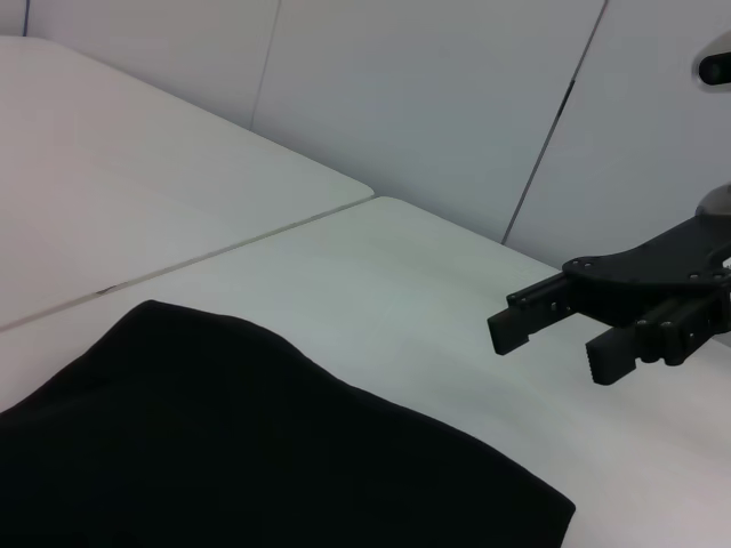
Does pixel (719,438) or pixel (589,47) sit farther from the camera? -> pixel (589,47)
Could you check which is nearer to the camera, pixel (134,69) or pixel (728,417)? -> pixel (728,417)
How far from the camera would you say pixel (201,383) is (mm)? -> 391
